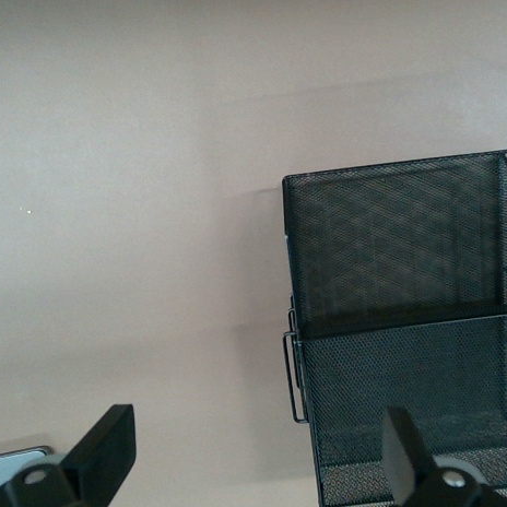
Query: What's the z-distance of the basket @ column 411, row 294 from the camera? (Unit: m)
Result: Approximately 0.498 meters
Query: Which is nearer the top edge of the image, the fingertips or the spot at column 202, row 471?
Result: The fingertips
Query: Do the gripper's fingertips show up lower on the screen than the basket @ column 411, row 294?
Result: Yes
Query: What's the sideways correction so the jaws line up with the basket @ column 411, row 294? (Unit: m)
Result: Right 0.156 meters
